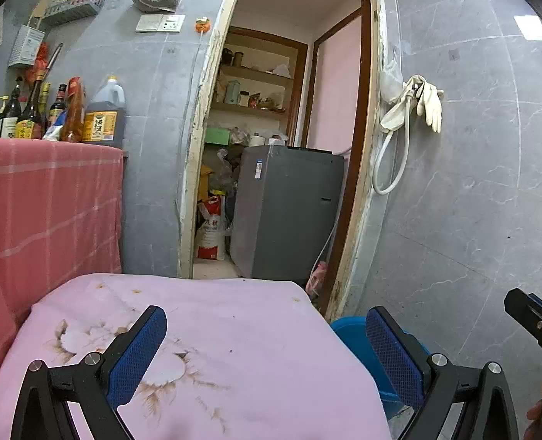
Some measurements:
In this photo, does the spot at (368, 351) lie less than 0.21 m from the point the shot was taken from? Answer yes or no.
no

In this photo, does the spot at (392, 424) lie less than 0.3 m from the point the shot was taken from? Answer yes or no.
no

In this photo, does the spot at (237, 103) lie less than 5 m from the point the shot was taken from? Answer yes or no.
yes

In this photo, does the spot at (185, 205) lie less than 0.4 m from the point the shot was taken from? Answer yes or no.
no

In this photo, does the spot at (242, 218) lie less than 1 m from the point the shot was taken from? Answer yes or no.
no

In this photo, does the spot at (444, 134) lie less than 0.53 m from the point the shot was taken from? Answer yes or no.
no

